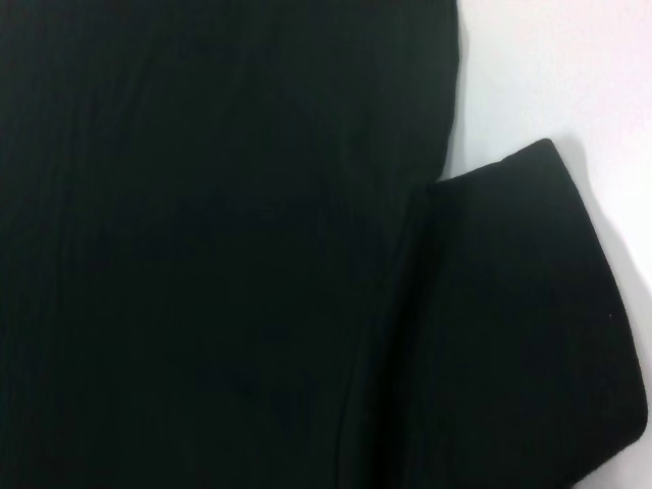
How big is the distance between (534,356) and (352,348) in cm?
6.9

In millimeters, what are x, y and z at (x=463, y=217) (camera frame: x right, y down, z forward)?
(51, -11, 240)

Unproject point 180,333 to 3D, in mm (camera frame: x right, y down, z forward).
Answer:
(-73, 42, 298)

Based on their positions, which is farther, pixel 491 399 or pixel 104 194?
pixel 104 194

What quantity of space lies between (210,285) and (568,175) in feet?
0.553

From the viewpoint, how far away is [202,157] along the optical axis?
337 mm

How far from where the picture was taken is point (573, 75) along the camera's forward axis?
23.7cm

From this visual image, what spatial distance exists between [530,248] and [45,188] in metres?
0.319

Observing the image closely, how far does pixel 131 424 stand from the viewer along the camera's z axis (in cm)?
29.3

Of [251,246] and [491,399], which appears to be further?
[251,246]

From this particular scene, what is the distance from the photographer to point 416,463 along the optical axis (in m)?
0.218

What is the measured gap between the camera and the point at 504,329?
0.217m

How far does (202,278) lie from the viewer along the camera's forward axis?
30.3cm

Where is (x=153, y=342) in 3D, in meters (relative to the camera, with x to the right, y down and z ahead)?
(-0.088, 0.048, 0.305)

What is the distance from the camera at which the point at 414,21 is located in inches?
11.48

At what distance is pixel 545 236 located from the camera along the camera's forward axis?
220mm

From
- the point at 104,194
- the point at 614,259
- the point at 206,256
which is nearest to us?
the point at 614,259

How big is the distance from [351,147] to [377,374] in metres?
0.106

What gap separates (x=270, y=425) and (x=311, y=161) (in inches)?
4.78

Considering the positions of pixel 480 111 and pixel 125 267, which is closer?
pixel 480 111

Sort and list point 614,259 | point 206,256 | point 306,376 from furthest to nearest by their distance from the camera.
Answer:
point 206,256
point 306,376
point 614,259

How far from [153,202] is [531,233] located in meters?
0.211

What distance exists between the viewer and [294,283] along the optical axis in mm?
272
